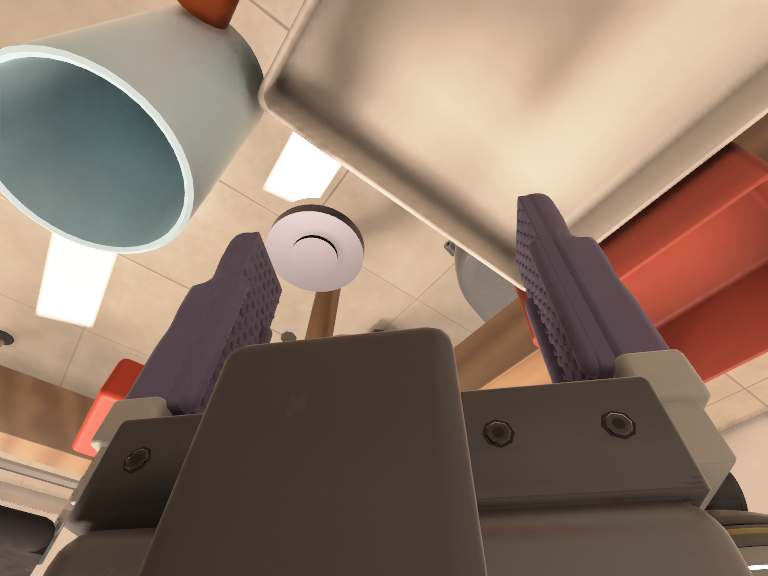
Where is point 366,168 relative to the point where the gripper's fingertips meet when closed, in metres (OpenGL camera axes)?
(-0.011, 0.044, -0.054)

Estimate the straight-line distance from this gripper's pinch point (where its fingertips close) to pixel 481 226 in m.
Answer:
0.11

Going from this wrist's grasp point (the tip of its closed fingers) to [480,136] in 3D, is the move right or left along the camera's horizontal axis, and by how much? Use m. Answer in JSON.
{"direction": "right", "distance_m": 0.047}

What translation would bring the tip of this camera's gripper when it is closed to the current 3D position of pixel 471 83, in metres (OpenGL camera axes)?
(0.040, 0.082, -0.046)

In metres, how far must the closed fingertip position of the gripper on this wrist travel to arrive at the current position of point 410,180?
0.09

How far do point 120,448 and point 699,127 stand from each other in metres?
0.26

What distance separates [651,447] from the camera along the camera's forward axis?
6.1 centimetres

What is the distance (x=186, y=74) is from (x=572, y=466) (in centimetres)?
15.6

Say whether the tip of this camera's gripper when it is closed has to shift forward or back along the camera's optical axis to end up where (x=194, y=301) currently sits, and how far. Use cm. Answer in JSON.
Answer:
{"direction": "back", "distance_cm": 3.3}

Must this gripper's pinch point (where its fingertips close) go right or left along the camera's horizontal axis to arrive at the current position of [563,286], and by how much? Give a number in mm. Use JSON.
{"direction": "right", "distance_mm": 42}

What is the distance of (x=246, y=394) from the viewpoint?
52 mm

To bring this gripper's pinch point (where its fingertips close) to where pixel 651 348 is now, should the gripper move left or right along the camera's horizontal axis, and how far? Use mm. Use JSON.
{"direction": "right", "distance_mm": 52}

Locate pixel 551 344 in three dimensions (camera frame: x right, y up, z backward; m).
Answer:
(0.047, -0.016, -0.120)

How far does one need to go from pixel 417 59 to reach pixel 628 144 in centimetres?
11.7

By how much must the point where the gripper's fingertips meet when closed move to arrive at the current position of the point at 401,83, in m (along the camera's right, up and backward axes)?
(0.006, 0.083, -0.047)

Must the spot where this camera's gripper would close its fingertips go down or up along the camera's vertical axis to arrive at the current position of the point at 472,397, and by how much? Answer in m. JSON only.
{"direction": "down", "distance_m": 0.034}

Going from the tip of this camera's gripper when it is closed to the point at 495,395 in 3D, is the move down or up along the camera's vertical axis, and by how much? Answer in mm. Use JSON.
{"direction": "down", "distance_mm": 33}

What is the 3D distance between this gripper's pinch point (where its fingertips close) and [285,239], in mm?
117

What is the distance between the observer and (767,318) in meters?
0.24

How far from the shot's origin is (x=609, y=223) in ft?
0.73
